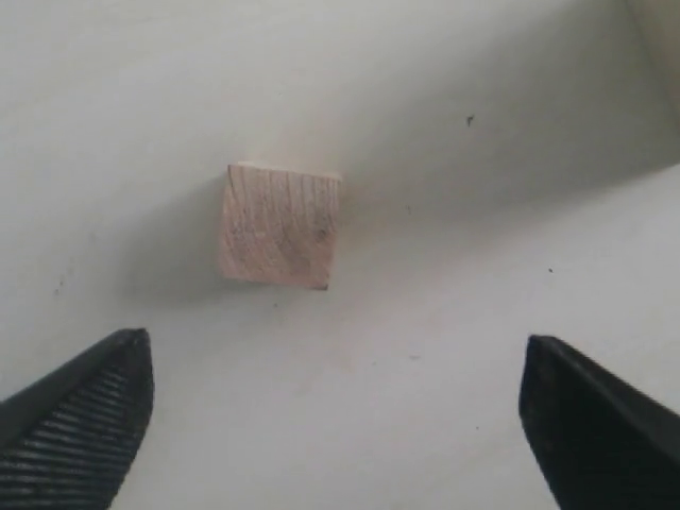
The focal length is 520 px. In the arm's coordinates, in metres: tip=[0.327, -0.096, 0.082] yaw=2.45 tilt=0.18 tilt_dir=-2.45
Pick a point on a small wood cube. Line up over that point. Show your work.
Small wood cube: at (279, 215)
Where the gripper would land: (333, 261)
Offset right in the image ~ -0.019 m
Offset up in the image ~ 0.026 m
Image right, in the arm's axes = (cos(yaw), sin(yaw)) = (cos(2.45), sin(2.45)) = (-0.770, 0.638)
Image up, in the arm's axes = (-sin(yaw), cos(yaw)) = (-0.638, -0.770)
Move = offset right * image right + offset up * image up = -0.019 * (-0.770, 0.638) + 0.026 * (-0.638, -0.770) = (-0.002, -0.032) m
New position = tip + move = (0.327, -0.096) + (-0.002, -0.032) = (0.325, -0.128) m
Length of the move = sqrt((-0.002)**2 + (-0.032)**2) = 0.032 m
Lined up already (within 0.02 m)? 0.032 >= 0.02, so no
